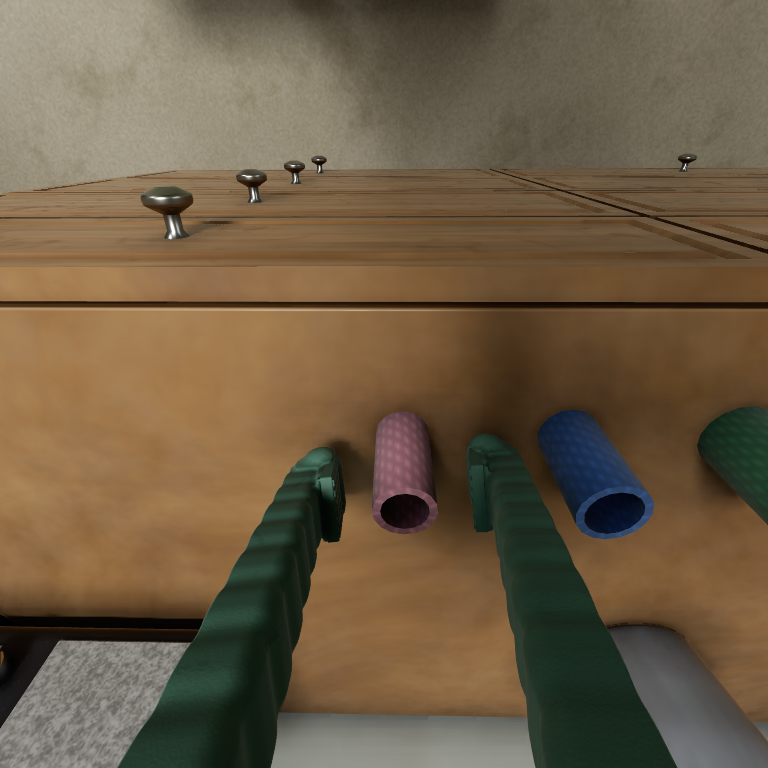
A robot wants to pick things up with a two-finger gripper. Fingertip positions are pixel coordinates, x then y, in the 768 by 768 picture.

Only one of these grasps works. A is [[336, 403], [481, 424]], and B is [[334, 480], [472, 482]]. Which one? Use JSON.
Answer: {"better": "B", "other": "misses"}

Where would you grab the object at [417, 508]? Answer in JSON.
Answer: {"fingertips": [[355, 469], [452, 467]]}

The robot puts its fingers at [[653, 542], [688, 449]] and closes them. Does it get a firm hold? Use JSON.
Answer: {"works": false, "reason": "misses"}

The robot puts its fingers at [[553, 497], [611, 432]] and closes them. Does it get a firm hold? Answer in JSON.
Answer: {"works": true}

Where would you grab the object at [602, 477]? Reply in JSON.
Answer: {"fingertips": [[537, 491], [642, 446]]}

